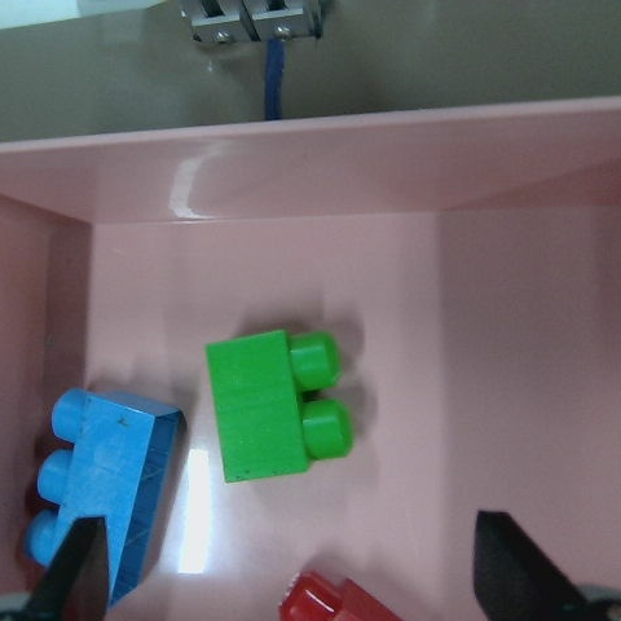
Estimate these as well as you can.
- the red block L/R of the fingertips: right
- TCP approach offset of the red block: 10 cm
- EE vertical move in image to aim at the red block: down
